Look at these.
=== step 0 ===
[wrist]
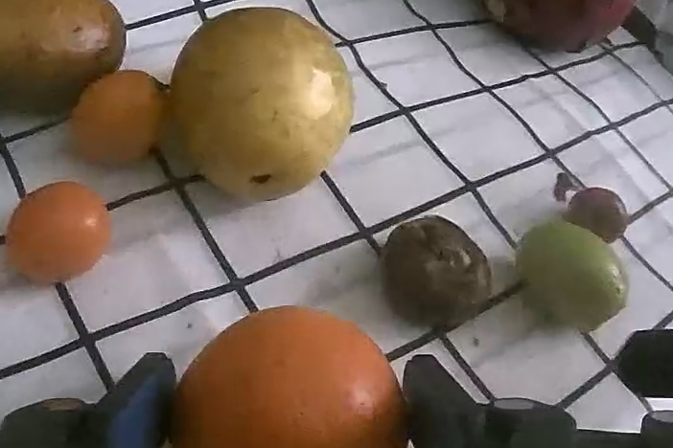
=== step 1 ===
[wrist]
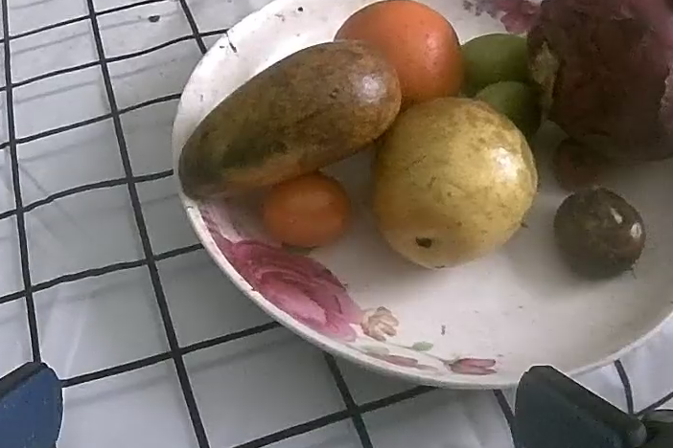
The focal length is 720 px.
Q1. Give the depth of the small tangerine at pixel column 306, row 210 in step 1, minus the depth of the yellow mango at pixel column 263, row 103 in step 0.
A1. 0.045 m

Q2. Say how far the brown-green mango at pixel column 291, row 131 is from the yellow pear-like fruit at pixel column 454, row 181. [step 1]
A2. Roughly 0.051 m

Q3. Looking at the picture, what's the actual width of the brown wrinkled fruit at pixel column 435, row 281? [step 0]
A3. Roughly 0.032 m

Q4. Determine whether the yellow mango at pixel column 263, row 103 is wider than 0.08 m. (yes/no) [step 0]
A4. No

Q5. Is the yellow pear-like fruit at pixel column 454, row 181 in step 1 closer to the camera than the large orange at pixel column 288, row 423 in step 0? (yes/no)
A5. No

